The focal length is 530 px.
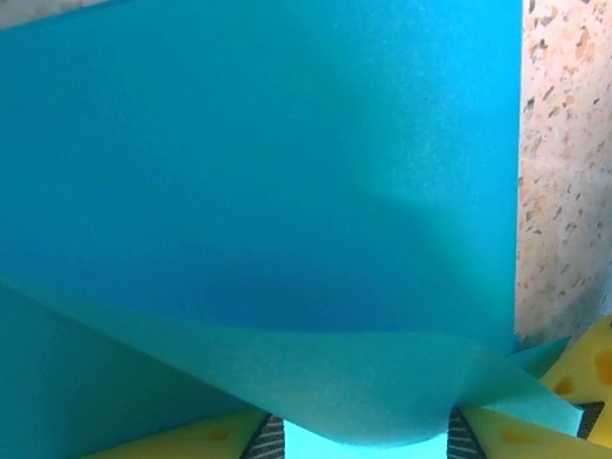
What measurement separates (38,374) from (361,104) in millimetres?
55

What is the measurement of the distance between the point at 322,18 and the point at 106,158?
0.105ft

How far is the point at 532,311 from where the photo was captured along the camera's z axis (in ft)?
0.43

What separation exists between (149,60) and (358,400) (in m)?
0.06

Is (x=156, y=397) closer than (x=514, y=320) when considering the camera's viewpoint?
Yes

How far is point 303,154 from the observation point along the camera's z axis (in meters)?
0.07

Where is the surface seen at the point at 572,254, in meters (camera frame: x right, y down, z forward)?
(0.069, 0.006, 0.130)

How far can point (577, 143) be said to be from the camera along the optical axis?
11.2cm

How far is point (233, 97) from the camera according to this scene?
67mm

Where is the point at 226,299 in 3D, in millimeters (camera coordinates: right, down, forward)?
(-11, 10, 77)

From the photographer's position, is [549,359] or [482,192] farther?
[549,359]

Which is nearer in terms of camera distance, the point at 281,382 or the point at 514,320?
the point at 281,382

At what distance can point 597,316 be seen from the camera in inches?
6.06

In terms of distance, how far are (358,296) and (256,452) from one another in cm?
3.0

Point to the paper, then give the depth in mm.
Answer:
(261, 157), 72 mm

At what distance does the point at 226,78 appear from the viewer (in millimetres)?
65

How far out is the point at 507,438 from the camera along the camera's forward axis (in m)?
0.07

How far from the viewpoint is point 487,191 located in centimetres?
9.9
